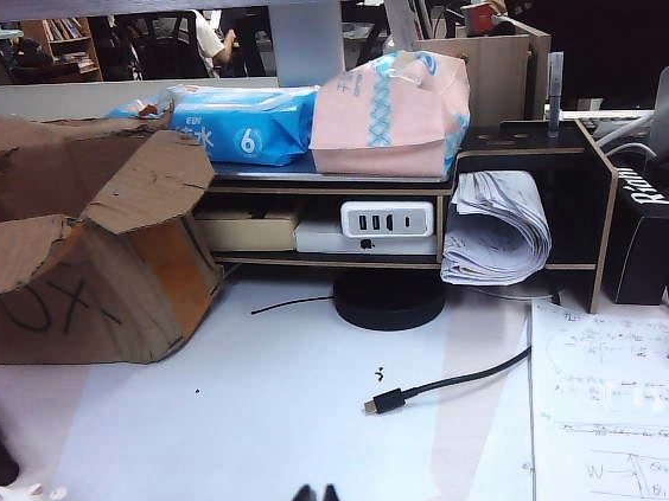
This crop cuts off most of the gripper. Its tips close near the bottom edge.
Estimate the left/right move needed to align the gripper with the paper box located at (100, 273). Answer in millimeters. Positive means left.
173
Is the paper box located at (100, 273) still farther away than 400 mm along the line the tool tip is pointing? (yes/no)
No.
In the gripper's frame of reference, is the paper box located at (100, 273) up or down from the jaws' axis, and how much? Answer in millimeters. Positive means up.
-97
